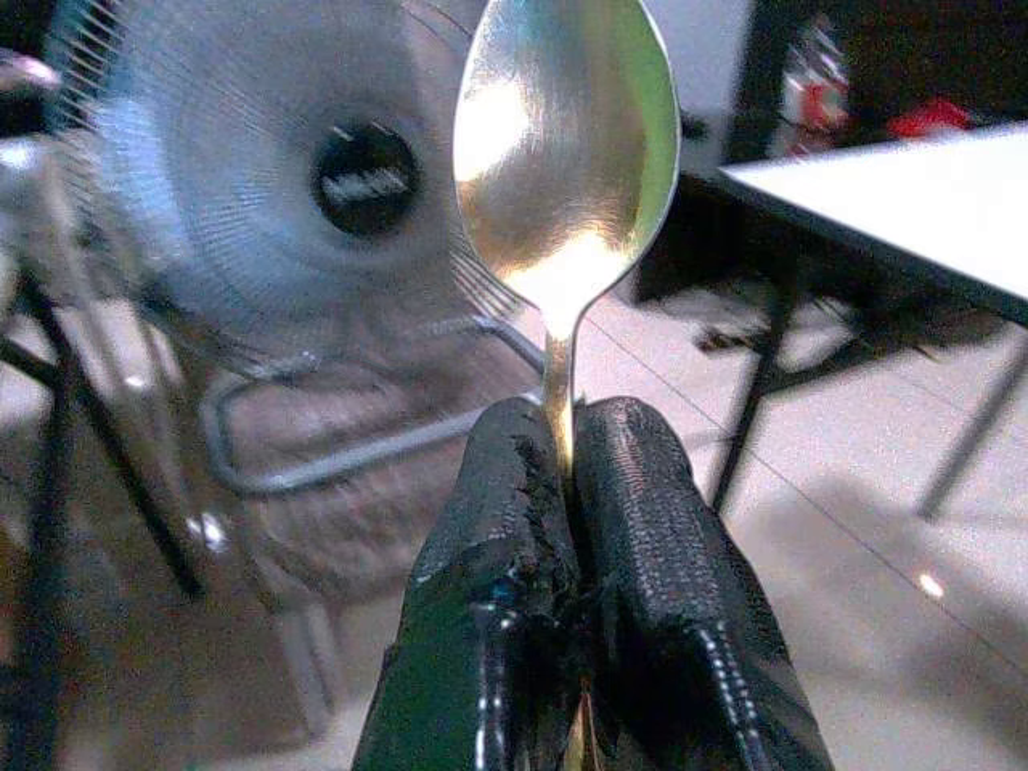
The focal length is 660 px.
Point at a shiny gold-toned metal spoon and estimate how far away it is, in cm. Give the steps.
Position in the image: (561, 146)
Opposite edges: (469, 236), (654, 236)
Span in pixels = 654 - 469 = 185 px
Real span: about 3.3 cm
Distance from the camera = focal length * real span / span in pixels = 660 * 3.3 / 185 = 11.8 cm
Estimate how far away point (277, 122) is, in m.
0.51
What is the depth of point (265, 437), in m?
0.67
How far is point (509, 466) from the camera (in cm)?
7.4
